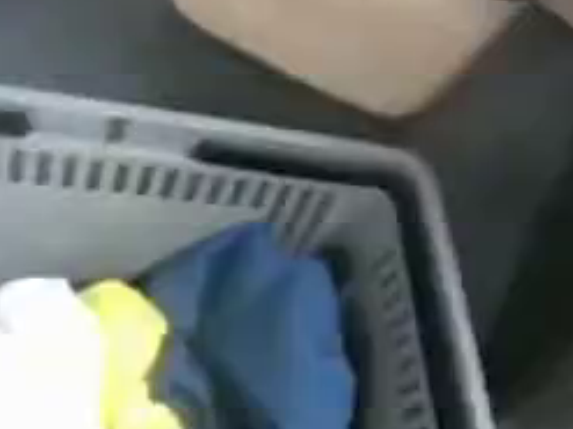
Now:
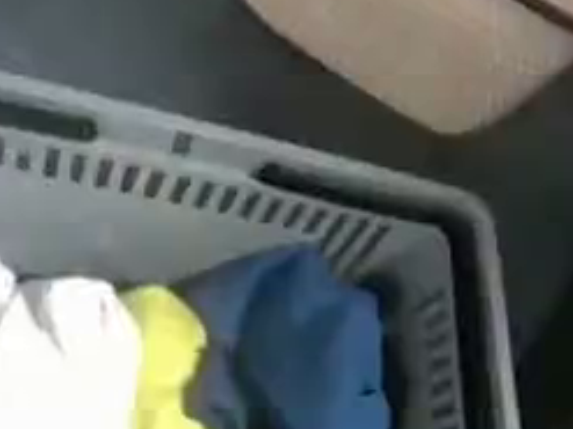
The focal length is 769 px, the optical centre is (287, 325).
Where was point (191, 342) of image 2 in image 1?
[152, 331]
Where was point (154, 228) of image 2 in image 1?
[102, 221]
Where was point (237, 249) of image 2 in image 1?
[188, 234]
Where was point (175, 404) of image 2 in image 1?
[141, 394]
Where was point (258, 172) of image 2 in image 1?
[197, 152]
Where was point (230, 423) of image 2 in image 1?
[198, 405]
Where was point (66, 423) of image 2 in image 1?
[32, 421]
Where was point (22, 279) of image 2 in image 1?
out of view
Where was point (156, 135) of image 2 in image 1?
[90, 123]
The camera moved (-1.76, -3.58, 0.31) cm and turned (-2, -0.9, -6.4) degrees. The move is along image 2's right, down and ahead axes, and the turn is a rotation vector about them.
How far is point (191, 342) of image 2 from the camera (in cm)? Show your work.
Match in image 1: (152, 331)
Lens distortion: small
Corrected for the turn = (152, 331) rotated by (2, 0.9, 6.4) degrees = (166, 290)
Shift in y = 290 - 342 = -52 px
Pixels from centre = 290 - 325 = -35 px
Depth = (focal length * move down - pixels from centre * move ahead) / shift = (769 * (-3.58) - (-35) * 0.31) / (-52) = (-2753.02 - (-10.85)) / (-52) = -2742.17 / (-52) = 52.7 cm
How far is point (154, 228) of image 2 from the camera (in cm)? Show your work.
Match in image 1: (102, 221)
Lens distortion: small
Corrected for the turn = (102, 221) rotated by (2, 0.9, 6.4) degrees = (128, 175)
Shift in y = 175 - 228 = -53 px
Pixels from centre = 175 - 325 = -150 px
Depth = (focal length * move down - pixels from centre * move ahead) / shift = (769 * (-3.58) - (-150) * 0.31) / (-53) = (-2753.02 - (-46.5)) / (-53) = -2706.52 / (-53) = 51.1 cm
